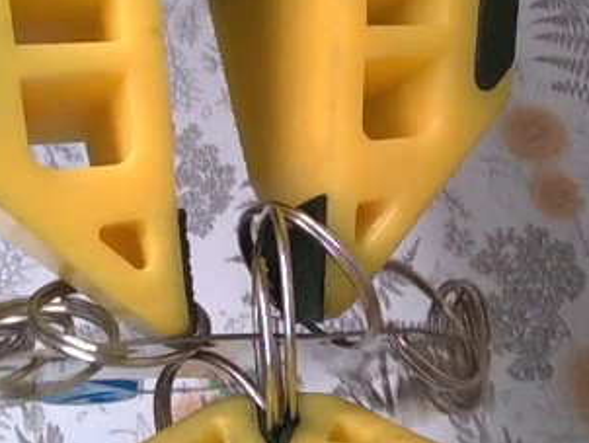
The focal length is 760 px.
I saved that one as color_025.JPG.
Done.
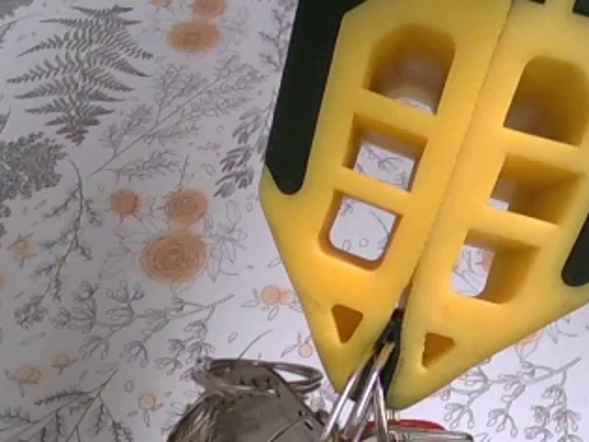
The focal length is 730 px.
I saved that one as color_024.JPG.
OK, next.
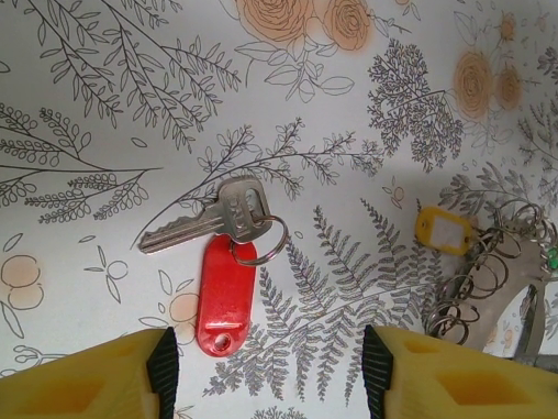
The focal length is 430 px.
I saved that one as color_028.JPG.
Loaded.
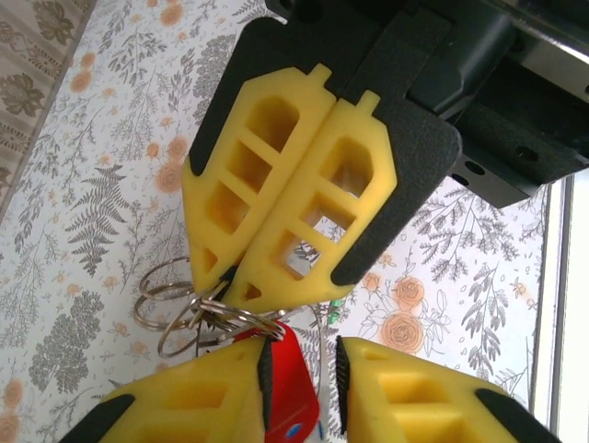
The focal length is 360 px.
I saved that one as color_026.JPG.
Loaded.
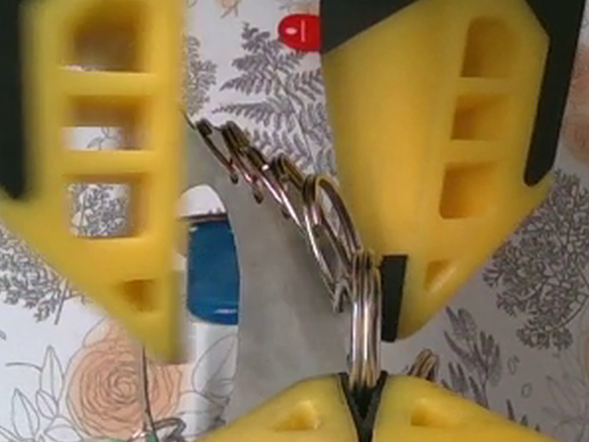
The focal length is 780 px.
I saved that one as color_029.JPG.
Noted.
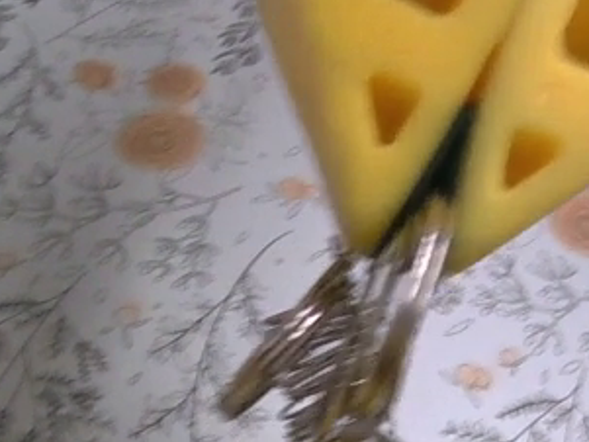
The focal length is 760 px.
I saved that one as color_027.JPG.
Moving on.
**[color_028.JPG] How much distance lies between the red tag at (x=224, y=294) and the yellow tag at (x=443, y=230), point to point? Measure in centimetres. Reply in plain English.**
That's roughly 14.4cm.

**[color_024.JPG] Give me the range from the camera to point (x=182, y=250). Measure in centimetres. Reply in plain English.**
Roughly 45.0cm from the viewpoint.

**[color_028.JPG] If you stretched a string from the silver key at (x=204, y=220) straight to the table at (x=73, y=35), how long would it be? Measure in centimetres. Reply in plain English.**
About 7.6cm apart.

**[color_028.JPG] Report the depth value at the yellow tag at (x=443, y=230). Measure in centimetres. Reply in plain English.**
The depth is 25.0cm.

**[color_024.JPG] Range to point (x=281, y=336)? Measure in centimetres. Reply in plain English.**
Maybe 40.9cm.

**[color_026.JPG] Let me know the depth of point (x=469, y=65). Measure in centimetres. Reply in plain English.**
It's roughly 6.4cm from the lens.

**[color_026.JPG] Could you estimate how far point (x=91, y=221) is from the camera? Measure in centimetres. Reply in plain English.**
Its depth is about 48.9cm.

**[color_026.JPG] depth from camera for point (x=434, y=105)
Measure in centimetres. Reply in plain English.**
The depth is 6.6cm.

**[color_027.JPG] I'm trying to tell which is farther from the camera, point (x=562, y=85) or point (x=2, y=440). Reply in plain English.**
It would be point (x=2, y=440).

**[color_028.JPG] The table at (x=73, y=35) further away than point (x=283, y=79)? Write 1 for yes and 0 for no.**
0

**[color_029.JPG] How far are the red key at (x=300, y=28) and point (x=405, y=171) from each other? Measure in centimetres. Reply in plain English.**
Roughly 24.9cm in a straight line.

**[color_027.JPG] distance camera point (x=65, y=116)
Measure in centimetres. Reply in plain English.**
Roughly 36.6cm.

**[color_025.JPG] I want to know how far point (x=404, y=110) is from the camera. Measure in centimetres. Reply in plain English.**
Around 9.9cm.

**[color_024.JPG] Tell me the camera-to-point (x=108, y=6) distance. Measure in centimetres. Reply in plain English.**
Maybe 61.4cm.

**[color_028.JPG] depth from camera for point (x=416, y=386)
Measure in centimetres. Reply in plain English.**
Estimated at 6.7cm.

